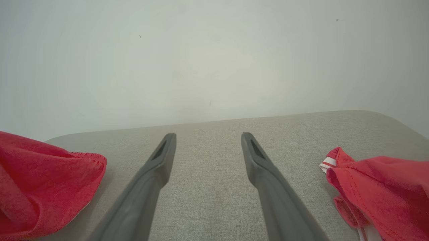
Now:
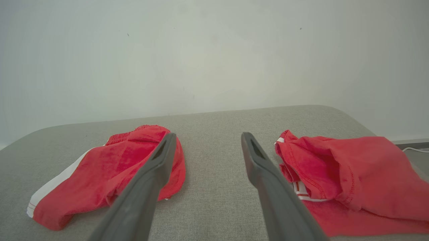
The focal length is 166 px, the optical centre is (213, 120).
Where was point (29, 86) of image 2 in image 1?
[45, 91]
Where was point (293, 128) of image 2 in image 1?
[340, 142]
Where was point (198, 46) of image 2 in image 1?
[217, 45]
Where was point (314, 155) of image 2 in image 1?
[388, 188]
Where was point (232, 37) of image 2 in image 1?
[255, 33]
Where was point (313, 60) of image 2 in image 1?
[353, 57]
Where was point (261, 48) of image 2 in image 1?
[290, 44]
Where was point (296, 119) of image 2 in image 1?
[340, 130]
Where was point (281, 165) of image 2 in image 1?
[337, 200]
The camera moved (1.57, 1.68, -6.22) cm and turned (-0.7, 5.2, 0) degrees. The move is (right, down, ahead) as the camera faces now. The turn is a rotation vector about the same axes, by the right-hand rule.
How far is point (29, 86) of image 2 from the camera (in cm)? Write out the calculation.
In image 1: (45, 91)
Lens distortion: too large to triangulate
Estimated depth ≈ 63.0 cm
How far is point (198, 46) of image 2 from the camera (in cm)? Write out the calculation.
In image 1: (217, 45)
Lens distortion: small
With the camera's turn undone = (217, 45) rotated by (0.7, -5.2, 0) degrees = (202, 42)
Shift in x = 202 - 198 = 4 px, too small to triangulate
Estimated depth ≈ 52.9 cm
